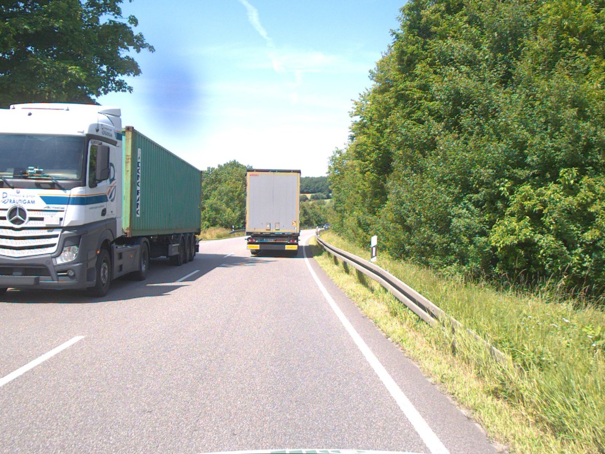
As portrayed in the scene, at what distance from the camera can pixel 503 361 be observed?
5.61 metres

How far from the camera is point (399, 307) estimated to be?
32.0 feet

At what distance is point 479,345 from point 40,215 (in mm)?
9681

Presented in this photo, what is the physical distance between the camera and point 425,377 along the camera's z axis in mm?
6340

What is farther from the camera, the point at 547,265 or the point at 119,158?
the point at 119,158

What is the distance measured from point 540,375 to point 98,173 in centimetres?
1119

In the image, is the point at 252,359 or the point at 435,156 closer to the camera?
the point at 252,359

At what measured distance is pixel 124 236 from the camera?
46.3ft

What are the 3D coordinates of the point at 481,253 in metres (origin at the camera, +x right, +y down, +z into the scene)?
(3.90, 0.55, 13.39)

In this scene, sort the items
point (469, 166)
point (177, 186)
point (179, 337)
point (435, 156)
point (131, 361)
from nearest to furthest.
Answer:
point (131, 361)
point (179, 337)
point (469, 166)
point (435, 156)
point (177, 186)

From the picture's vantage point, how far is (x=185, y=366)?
258 inches

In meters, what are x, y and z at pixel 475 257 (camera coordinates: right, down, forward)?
(3.86, 0.65, 13.74)

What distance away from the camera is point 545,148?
40.9 ft

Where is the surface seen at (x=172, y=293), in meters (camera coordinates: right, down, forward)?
(-2.87, 1.40, 13.37)

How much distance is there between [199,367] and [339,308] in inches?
204

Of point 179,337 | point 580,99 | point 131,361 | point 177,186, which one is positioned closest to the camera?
point 131,361

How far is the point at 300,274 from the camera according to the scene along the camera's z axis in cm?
1923

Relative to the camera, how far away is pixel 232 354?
7.25 metres

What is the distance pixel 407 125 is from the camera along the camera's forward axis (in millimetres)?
19005

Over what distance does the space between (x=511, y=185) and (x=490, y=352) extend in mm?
7579

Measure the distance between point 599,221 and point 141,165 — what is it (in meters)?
10.8

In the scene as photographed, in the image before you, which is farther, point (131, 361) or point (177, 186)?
point (177, 186)

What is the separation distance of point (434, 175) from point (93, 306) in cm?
945
